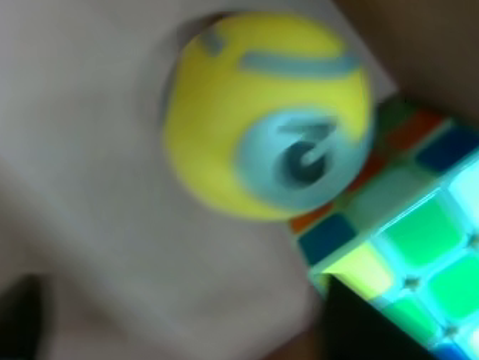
Question: If x runs from the photo's left edge rightward, is the multicoloured cube seen at (444,237)'s x minus the yellow ball's x negative?
a: no b: yes
Answer: a: no

Question: A curtain drawn across the picture starting from the right side would cover which first, the yellow ball or the multicoloured cube seen at (444,237)?
a: the multicoloured cube b: the yellow ball
Answer: a: the multicoloured cube

Question: If a waterline drawn on the image rose steadily from its bottom edge, which of the multicoloured cube seen at (444,237) or the yellow ball would it reach last?
a: the yellow ball b: the multicoloured cube
Answer: a: the yellow ball

Question: Which has less clearance from the photo's top edge, the multicoloured cube seen at (444,237) or the yellow ball?
a: the yellow ball b: the multicoloured cube
Answer: a: the yellow ball

